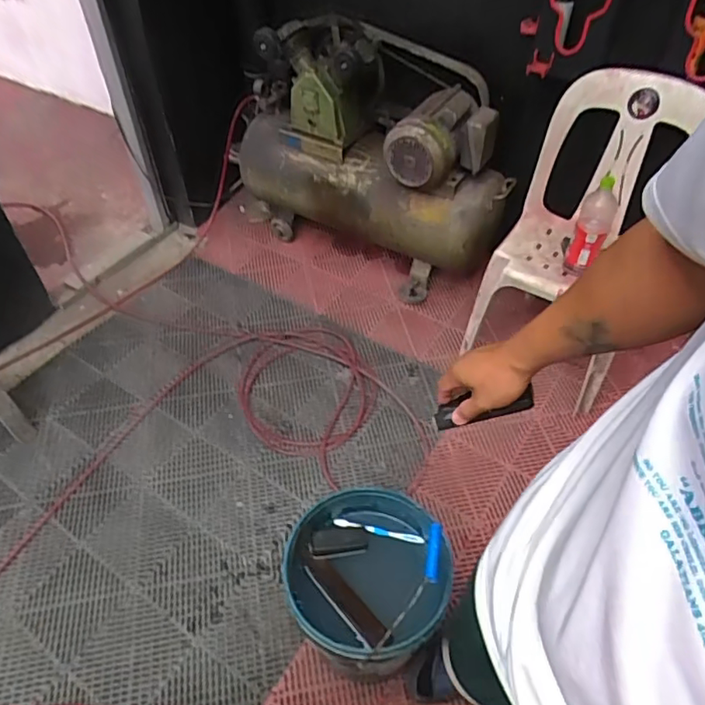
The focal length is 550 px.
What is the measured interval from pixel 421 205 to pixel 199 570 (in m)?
1.219

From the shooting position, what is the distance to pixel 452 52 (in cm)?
181.4

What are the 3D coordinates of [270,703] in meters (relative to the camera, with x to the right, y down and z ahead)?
(-0.170, 0.729, 1.152)

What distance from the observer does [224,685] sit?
3.869ft

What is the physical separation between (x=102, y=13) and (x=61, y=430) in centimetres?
129.3

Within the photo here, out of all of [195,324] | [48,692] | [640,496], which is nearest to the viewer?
[640,496]

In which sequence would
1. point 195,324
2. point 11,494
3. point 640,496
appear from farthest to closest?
point 195,324 → point 11,494 → point 640,496

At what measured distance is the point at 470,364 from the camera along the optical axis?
658 mm

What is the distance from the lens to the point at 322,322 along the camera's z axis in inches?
76.57

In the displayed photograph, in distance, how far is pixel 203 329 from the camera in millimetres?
1948

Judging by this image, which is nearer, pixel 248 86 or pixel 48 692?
pixel 48 692

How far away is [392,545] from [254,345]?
0.936 meters

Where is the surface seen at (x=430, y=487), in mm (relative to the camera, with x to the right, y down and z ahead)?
(210, 362, 1491)

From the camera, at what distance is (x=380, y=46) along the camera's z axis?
1891mm

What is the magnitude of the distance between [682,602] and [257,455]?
138.9 centimetres

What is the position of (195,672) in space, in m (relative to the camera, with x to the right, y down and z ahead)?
(-0.340, 0.692, 1.198)

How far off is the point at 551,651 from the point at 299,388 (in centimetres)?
140.8

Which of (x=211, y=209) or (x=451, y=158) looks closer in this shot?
(x=451, y=158)

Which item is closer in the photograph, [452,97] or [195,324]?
[452,97]

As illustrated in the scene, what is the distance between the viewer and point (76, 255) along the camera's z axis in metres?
2.522

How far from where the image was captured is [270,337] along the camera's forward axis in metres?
1.882

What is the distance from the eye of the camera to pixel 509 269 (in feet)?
4.801

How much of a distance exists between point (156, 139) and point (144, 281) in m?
0.562
